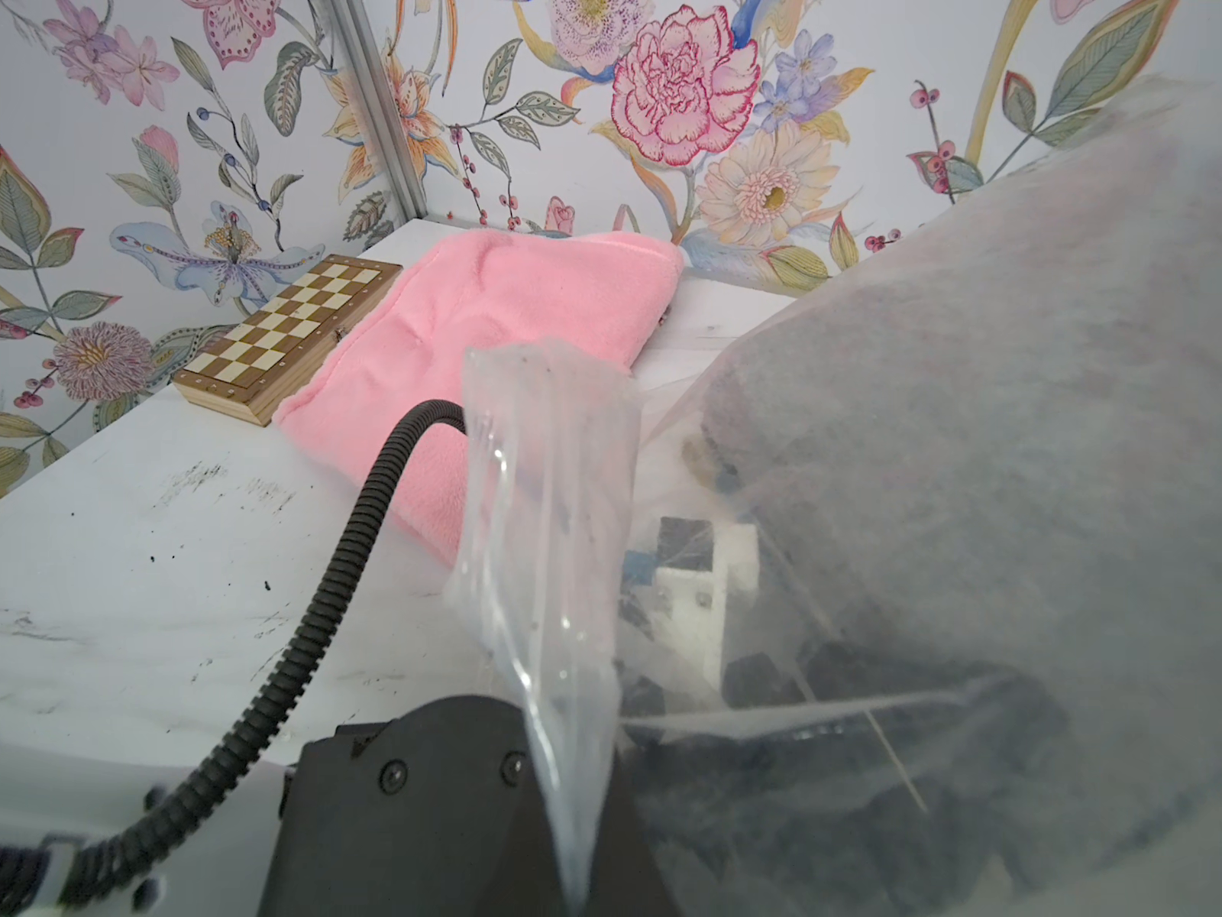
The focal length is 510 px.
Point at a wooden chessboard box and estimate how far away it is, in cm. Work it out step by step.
Pixel: (263, 361)
Opposite edges: (210, 407), (386, 263)
Apparent size = √((386 - 210)² + (407 - 263)²) = 227 px
Physical size ≈ 24.3 cm
Distance = focal length · physical size / apparent size = 510 · 24.3 / 227 = 54.6 cm
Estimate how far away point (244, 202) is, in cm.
64.4
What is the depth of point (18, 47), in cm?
45.1
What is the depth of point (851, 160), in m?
0.473
